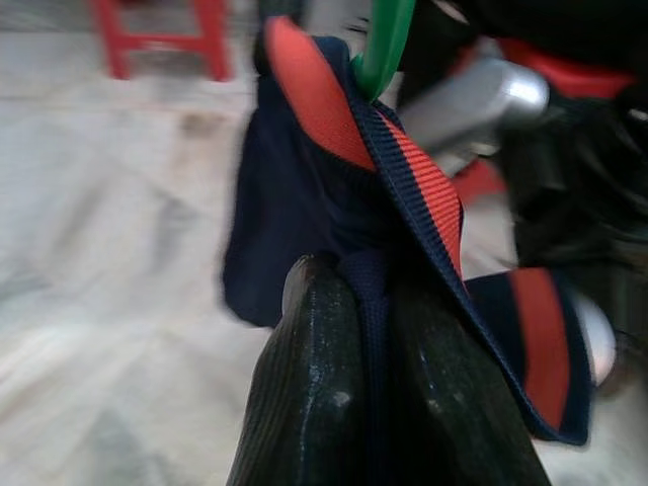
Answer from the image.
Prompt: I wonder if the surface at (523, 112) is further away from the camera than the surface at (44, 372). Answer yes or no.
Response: no

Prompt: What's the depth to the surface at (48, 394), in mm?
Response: 806 mm

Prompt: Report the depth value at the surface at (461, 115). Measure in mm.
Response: 358 mm

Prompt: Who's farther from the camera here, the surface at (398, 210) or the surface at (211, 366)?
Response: the surface at (211, 366)

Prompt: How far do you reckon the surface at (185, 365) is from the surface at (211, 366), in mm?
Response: 52 mm

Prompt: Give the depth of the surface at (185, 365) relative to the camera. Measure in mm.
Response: 855 mm

